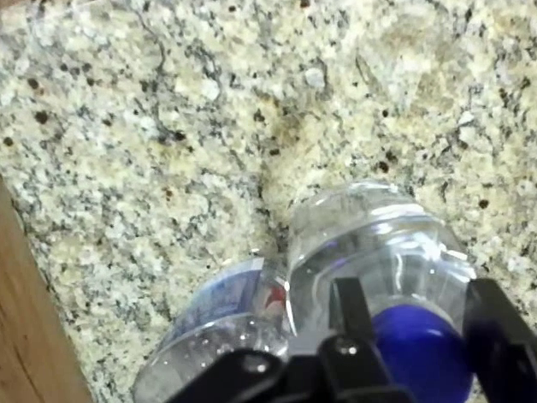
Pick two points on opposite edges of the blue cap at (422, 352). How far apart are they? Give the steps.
Real size ~ 3.1 cm
Opposite edges: (385, 310), (465, 401)
Size in pixels = sqrt((465 - 385)**2 + (401 - 310)**2) = 121 px
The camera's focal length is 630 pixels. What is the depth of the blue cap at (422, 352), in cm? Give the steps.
Depth = focal length * real size / size in pixels = 630 * 3.1 / 121 = 16.1 cm
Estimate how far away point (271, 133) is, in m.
0.33
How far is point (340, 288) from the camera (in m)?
0.16
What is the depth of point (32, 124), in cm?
32.7
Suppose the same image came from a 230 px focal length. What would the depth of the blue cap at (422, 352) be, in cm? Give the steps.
Depth = focal length * real size / size in pixels = 230 * 3.1 / 121 = 5.9 cm
